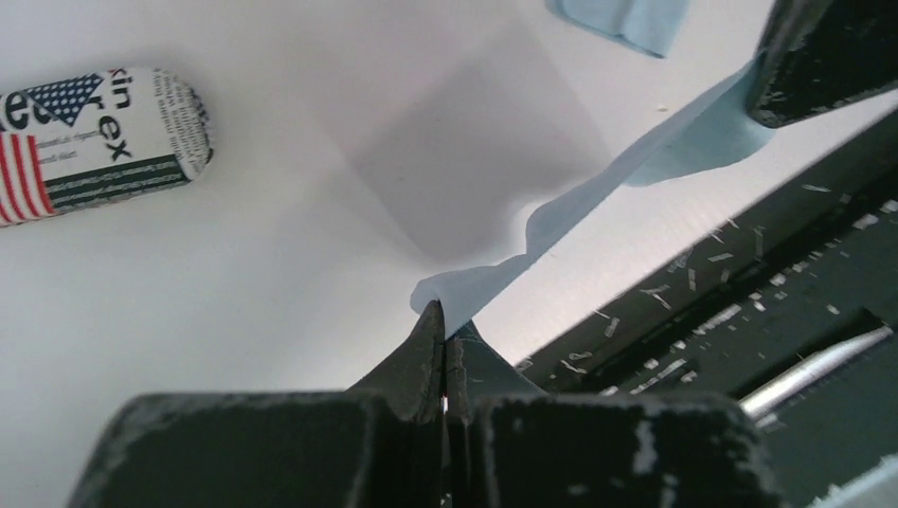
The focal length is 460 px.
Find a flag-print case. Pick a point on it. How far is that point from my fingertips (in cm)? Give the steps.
Where the fingertips would meet: pixel (446, 311), depth ≈ 14.9 cm
Flag-print case: pixel (95, 138), depth ≈ 21.7 cm
Ahead = object depth - fingertip depth = 21.7 - 14.9 = 6.8 cm
Right of the fingertips ≈ -16.9 cm
Down from the fingertips ≈ -7.5 cm
Straight-line distance = sqrt(ahead^2 + right^2 + down^2) = sqrt(6.8^2 + (-16.9)^2 + (-7.5)^2) = 19.7 cm
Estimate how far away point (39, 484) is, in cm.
28.0
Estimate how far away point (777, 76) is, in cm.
10.0
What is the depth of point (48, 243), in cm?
26.2
